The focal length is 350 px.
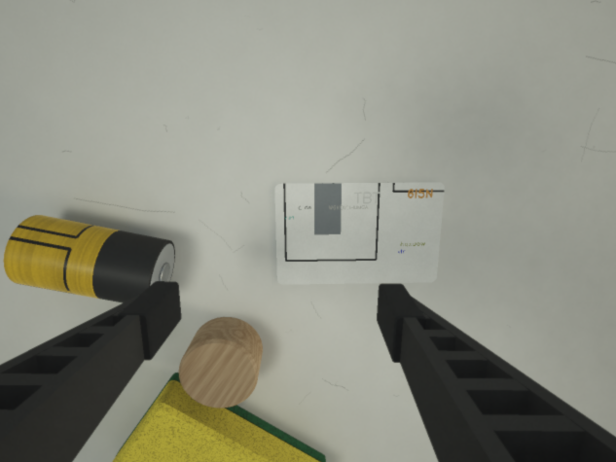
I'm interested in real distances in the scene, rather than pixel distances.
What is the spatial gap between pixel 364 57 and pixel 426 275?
11.4 cm

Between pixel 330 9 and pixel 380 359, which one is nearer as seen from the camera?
pixel 330 9

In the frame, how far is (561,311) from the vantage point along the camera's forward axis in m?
0.20

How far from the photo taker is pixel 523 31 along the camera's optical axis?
162 mm

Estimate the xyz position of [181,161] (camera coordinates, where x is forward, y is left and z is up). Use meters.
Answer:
(0.172, 0.062, 0.034)

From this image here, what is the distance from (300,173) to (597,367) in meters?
0.21

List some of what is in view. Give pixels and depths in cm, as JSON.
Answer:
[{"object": "cylinder", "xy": [222, 363], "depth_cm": 17.0}, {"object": "battery", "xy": [86, 259], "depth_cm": 15.0}]

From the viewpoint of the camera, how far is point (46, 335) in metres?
0.19

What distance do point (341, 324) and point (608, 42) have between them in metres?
0.19

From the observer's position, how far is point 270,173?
174 millimetres

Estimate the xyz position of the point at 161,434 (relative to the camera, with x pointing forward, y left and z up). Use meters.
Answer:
(0.176, 0.074, -0.103)

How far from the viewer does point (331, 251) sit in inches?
7.23

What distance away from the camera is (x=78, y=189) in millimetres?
173

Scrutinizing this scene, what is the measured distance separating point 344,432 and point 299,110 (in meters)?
0.19

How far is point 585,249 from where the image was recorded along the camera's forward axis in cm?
18.8

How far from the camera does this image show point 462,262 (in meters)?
0.19

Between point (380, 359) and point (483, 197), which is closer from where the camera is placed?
point (483, 197)

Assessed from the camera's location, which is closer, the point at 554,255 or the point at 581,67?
the point at 581,67
